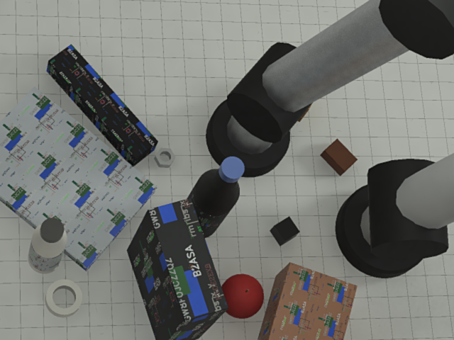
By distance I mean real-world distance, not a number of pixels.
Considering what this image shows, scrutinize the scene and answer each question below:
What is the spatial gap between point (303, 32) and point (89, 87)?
0.36 m

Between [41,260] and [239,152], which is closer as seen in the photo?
[41,260]

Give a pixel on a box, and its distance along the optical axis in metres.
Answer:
[101,105], 1.725 metres

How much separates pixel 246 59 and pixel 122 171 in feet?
0.91

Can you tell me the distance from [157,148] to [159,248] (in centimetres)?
28.6

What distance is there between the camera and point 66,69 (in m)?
1.73

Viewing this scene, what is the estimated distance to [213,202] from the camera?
159.4 cm

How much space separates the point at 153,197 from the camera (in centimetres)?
174.0

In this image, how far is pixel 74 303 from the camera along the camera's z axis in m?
1.65

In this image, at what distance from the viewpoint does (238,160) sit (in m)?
1.53

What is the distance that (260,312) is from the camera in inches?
67.65

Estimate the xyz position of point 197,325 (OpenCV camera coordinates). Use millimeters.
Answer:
(-38, 201, 1554)

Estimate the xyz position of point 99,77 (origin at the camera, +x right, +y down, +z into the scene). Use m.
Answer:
(-0.184, -0.134, 1.739)

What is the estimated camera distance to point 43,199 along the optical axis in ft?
5.53

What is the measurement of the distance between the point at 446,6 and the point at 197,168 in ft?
2.17

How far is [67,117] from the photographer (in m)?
1.73

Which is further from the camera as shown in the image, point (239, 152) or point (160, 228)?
point (239, 152)

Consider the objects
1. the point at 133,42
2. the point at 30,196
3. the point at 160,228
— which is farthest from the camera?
the point at 133,42
